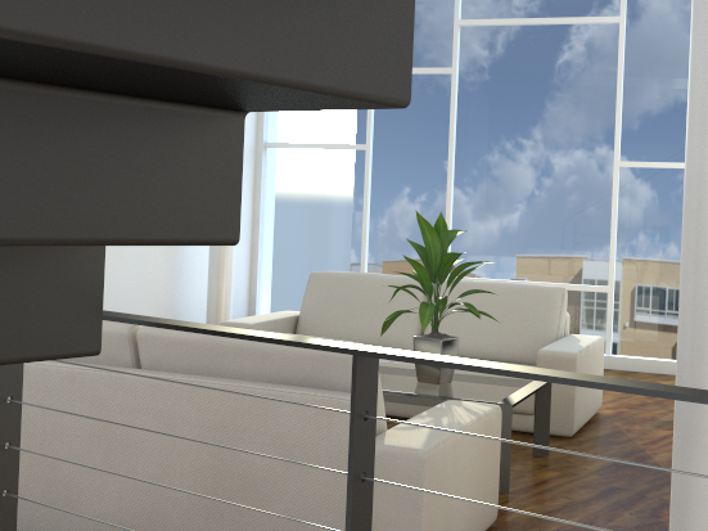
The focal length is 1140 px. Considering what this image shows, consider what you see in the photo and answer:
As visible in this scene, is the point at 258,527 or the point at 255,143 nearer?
the point at 258,527

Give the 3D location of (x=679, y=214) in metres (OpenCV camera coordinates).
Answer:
(1.89, -0.30, 6.73)

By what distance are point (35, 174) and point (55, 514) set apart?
196 cm

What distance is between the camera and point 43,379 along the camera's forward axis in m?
2.92

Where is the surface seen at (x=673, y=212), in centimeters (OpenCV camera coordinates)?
(187, -31, 674)

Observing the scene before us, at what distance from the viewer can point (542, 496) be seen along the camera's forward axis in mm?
3655

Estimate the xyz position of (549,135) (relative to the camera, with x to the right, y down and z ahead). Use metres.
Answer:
(1.19, -0.79, 6.96)

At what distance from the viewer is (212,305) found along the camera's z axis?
6566 millimetres

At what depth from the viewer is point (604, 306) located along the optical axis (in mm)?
6887

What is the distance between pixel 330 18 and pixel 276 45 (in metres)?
0.09

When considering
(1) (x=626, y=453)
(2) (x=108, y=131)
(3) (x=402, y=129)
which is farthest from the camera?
(3) (x=402, y=129)

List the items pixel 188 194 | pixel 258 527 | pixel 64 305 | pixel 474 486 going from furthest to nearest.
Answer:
pixel 474 486 > pixel 258 527 > pixel 64 305 > pixel 188 194

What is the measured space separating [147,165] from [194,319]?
18.5ft

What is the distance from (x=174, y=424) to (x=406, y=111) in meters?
4.73

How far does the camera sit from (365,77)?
46.9 inches

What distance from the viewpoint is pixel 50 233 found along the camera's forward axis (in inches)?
46.1

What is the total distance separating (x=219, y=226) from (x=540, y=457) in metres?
3.08

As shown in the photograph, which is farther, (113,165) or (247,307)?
(247,307)

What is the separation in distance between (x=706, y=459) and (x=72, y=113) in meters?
1.10

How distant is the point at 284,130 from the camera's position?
753cm

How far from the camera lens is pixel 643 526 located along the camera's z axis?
11.1 ft

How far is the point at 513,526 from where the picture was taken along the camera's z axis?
329 cm
